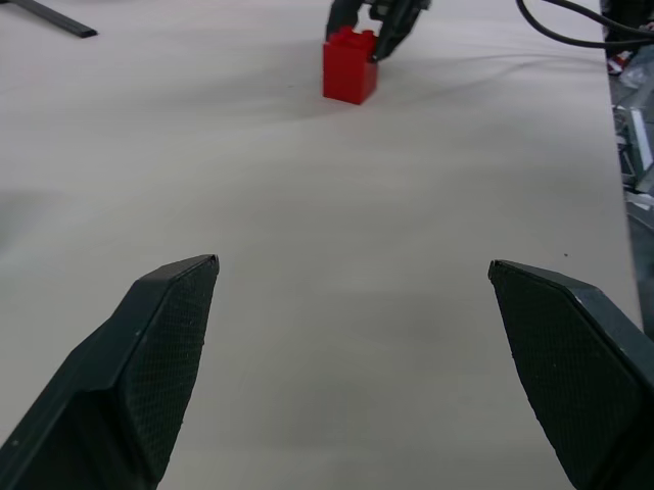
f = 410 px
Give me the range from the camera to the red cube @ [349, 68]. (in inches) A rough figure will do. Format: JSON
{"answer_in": 11}
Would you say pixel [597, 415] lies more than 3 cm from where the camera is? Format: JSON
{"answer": true}
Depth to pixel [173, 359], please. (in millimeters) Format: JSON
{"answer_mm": 73}
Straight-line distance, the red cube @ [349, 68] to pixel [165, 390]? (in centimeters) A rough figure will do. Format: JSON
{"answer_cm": 26}
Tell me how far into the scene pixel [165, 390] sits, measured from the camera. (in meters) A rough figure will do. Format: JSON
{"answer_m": 0.07}
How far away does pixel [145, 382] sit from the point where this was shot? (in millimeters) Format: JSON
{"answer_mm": 64}
